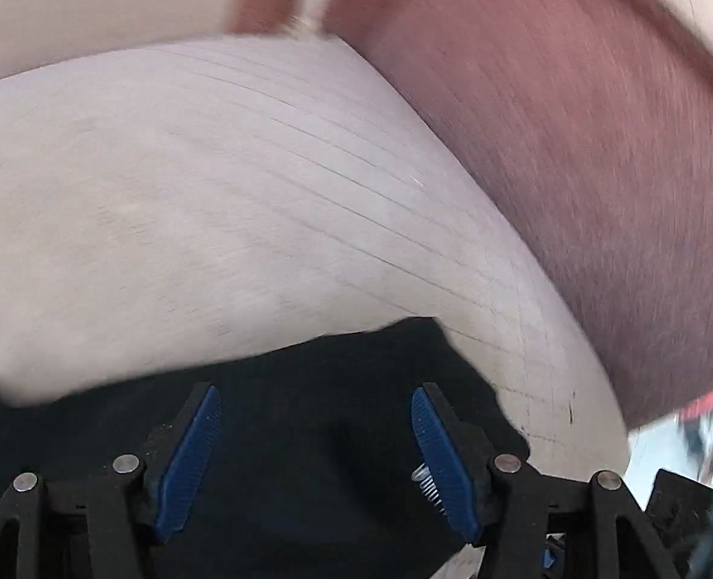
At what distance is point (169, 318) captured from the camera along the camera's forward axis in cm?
20.6

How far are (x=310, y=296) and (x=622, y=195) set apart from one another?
0.381 m

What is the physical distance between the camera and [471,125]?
1.514 ft

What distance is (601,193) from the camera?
1.200 ft

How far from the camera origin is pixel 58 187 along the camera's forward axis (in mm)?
205

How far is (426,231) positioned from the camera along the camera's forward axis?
1.125 ft

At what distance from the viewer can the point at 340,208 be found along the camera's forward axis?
0.310 m

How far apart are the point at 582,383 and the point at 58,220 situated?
1.674 feet

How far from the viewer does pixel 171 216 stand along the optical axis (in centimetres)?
23.8

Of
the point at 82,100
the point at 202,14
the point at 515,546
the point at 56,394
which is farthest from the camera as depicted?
the point at 202,14

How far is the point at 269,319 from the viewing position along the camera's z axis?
0.770 ft

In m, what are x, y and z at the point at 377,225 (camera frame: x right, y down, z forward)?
(0.019, -0.056, 0.318)

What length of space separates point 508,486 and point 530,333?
1.022 ft

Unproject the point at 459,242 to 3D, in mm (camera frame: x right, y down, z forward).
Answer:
(103, -47, 357)

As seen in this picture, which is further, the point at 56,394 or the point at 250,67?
the point at 250,67

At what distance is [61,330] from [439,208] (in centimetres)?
34.7

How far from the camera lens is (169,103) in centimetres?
29.1

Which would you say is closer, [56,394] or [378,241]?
[56,394]

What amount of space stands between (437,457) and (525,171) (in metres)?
0.438

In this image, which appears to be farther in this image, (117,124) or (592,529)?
(117,124)

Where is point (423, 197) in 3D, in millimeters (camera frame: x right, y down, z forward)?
(70, -93, 368)

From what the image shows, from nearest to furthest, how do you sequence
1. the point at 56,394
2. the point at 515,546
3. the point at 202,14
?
the point at 515,546 < the point at 56,394 < the point at 202,14

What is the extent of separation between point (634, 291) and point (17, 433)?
0.571m
